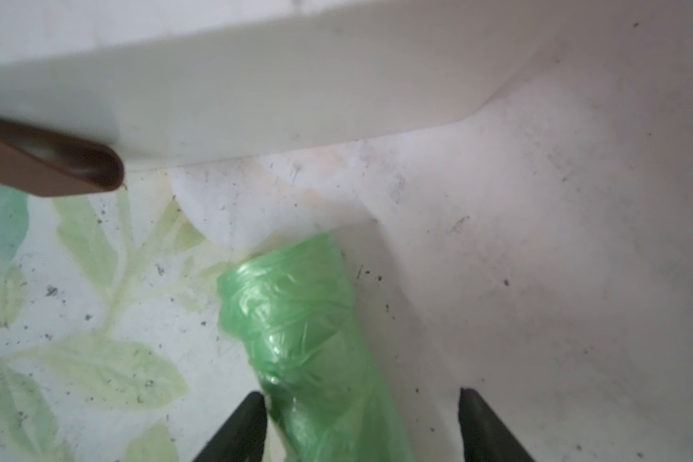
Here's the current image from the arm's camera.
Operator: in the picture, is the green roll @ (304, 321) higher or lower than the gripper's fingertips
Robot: higher
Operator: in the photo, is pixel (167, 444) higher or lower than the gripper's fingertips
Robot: lower
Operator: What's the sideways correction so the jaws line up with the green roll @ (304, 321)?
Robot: 17 millimeters left
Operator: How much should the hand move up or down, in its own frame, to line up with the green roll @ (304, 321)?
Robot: 24 millimeters up
